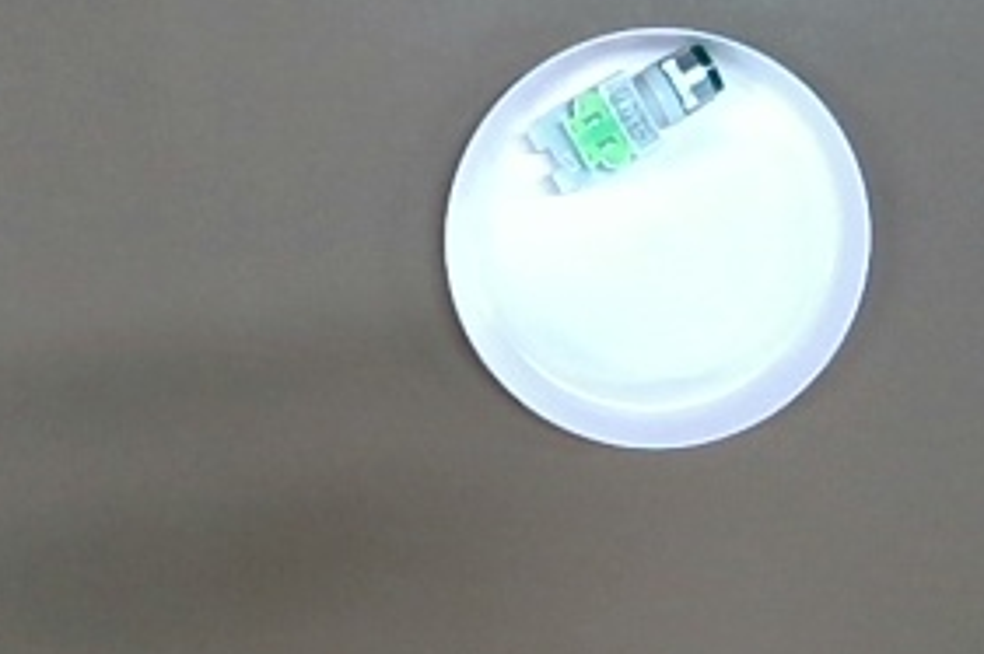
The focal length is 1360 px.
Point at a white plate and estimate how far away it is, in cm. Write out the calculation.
Position in the image: (653, 306)
Edge pixels: (446, 237), (870, 237)
Size in pixels = 870 − 446 = 424 px
Physical size ≈ 18.5 cm
Distance = focal length × physical size / size in pixels = 1360 × 18.5 / 424 = 59.3 cm
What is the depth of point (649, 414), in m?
0.608
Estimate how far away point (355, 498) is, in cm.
62.7
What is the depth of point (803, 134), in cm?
59.3
